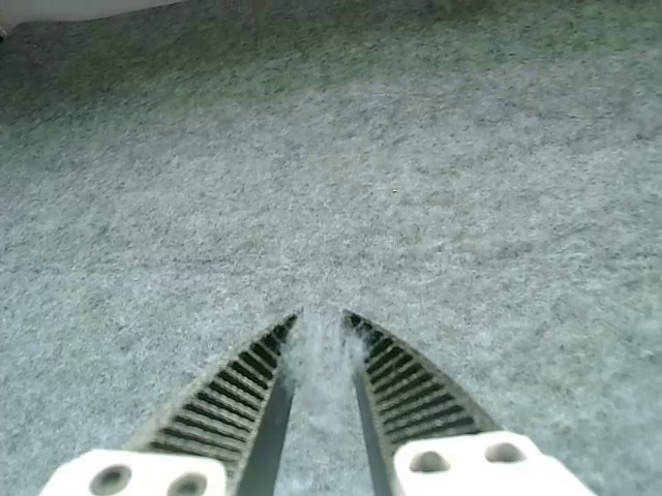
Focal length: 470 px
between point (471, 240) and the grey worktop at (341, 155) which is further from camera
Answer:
The grey worktop at (341, 155).
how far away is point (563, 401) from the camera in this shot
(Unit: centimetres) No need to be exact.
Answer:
~17 centimetres.
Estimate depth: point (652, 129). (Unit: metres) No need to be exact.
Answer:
~0.22 metres.
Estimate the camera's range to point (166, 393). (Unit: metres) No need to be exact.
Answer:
~0.21 metres.
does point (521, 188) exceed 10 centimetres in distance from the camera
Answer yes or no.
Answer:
Yes.
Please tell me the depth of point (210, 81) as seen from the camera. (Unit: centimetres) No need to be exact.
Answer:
~35 centimetres.
